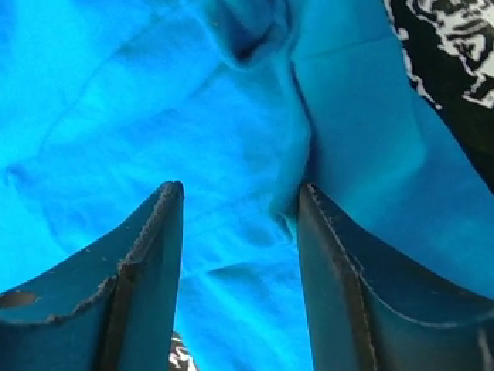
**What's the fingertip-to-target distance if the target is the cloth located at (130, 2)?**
68 mm

